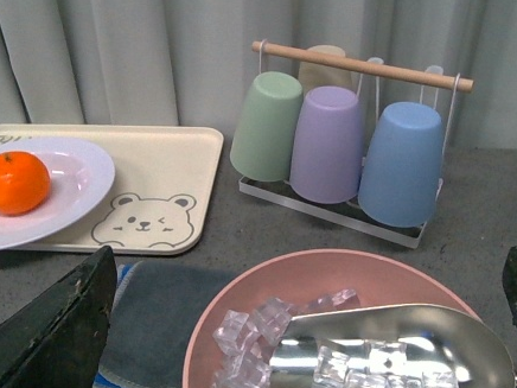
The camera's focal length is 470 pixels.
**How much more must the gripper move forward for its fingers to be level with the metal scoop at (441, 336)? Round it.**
In the pointing direction, the distance still to close between the jaws and the metal scoop at (441, 336) is 12 cm.

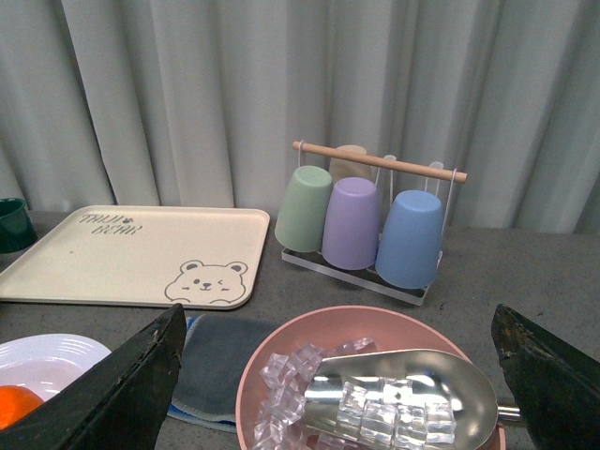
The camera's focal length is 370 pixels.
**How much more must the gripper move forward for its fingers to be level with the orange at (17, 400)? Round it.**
In the pointing direction, the distance still to close between the jaws and the orange at (17, 400) is 13 cm.

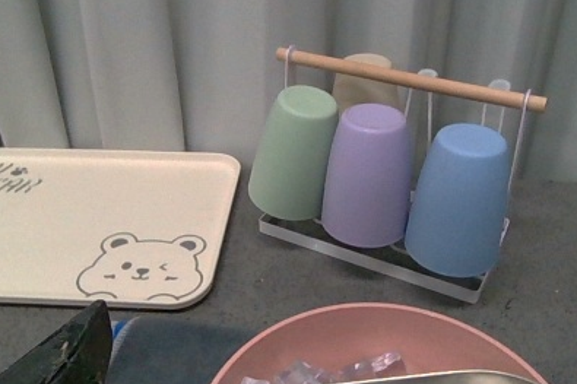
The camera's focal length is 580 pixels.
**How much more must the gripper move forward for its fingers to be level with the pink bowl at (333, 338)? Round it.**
In the pointing direction, the distance still to close between the jaws and the pink bowl at (333, 338) is 20 cm.

